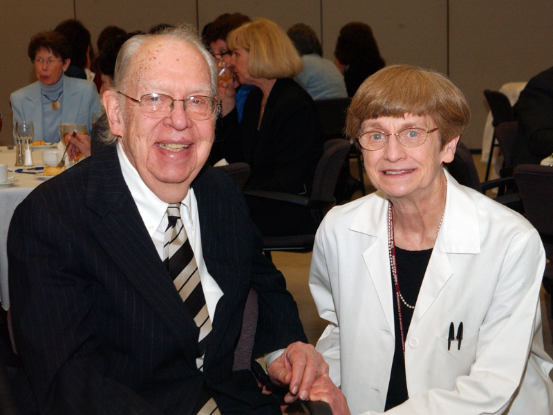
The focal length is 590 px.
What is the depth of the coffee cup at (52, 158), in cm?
339.1
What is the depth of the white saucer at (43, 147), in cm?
406.2
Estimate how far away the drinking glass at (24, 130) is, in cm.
362.7
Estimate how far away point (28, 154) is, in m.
3.34
